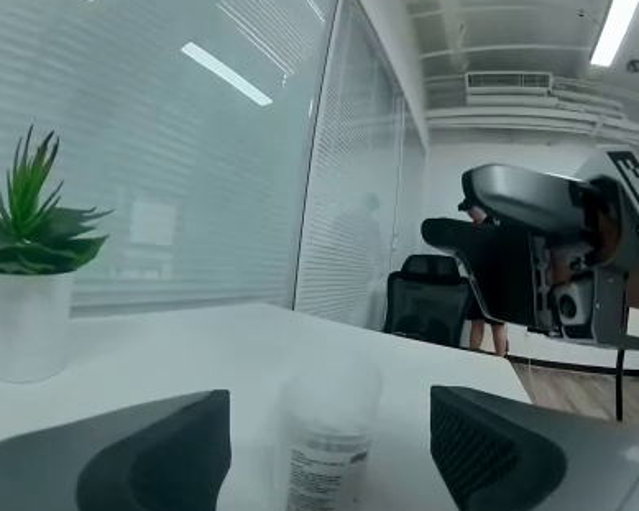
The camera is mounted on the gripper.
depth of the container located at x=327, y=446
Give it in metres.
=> Approx. 0.08 meters
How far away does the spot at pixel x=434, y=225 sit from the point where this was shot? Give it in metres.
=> Approx. 0.20 meters
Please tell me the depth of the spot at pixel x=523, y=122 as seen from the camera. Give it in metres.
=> Approx. 1.93 meters
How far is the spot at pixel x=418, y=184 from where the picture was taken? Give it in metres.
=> Approx. 2.30 meters
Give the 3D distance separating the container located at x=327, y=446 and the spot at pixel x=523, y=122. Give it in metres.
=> Approx. 3.14 meters
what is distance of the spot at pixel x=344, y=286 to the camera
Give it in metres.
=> Approx. 1.09 meters
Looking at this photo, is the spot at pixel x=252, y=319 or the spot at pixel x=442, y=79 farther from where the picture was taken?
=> The spot at pixel x=442, y=79
